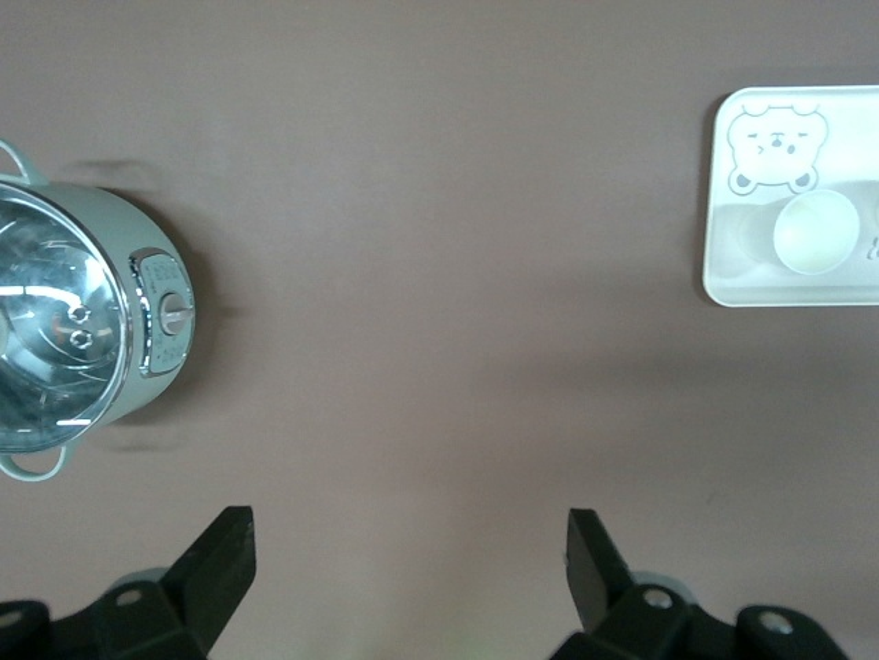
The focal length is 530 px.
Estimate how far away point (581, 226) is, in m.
0.567
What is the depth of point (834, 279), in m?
0.573
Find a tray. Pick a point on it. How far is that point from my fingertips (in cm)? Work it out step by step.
Where the fingertips would meet: at (410, 537), depth: about 16.4 cm
Tray: at (791, 237), depth: about 48.6 cm
Forward = object depth - fingertip depth = 48.6 - 16.4 = 32.2 cm
Right of the fingertips: about 33.1 cm
Down from the fingertips: about -15.3 cm
Straight-line distance = sqrt(forward^2 + right^2 + down^2) = sqrt(32.2^2 + 33.1^2 + (-15.3)^2) = 48.6 cm
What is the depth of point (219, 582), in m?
0.127
